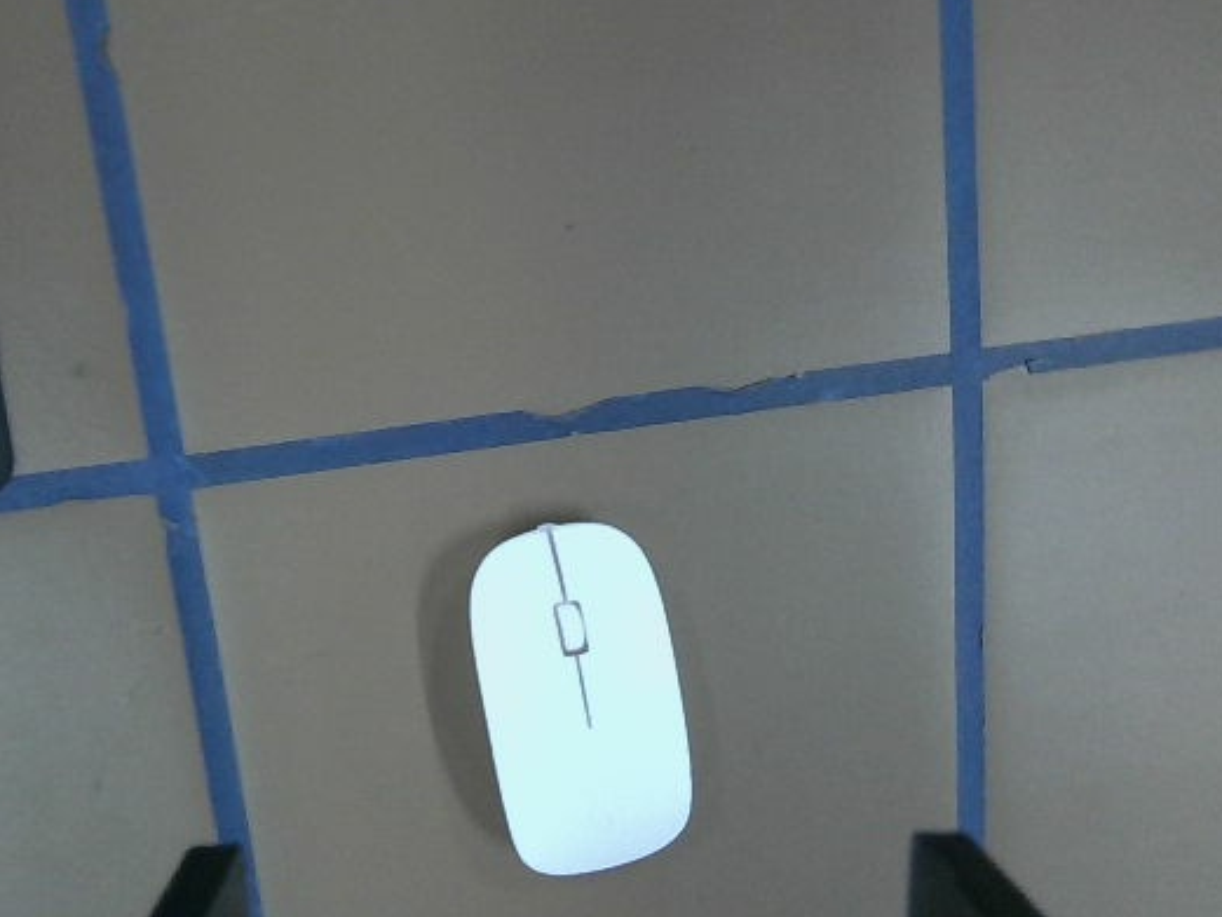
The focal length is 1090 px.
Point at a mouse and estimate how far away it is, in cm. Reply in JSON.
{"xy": [575, 669], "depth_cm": 31.3}
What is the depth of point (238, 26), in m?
0.288
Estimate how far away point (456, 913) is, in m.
0.351
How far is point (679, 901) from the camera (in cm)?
35.9
